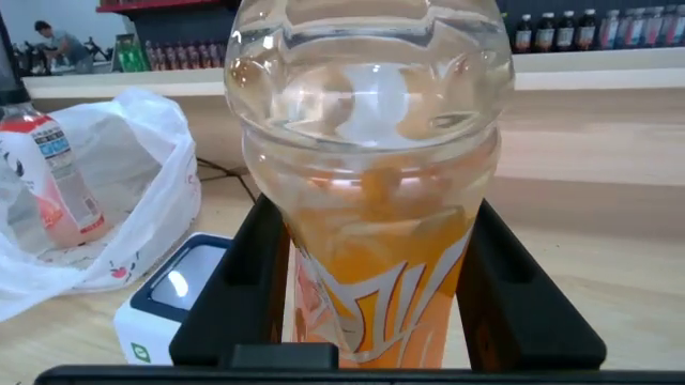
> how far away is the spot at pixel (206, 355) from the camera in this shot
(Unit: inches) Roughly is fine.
3 inches.
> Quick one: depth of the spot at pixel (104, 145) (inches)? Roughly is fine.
20 inches.
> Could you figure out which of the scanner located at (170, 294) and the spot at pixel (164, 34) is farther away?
The spot at pixel (164, 34).
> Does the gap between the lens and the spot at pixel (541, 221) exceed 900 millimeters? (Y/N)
N.
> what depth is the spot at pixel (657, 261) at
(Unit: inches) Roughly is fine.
14 inches.
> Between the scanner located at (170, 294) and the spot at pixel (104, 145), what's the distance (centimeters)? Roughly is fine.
33 centimeters.
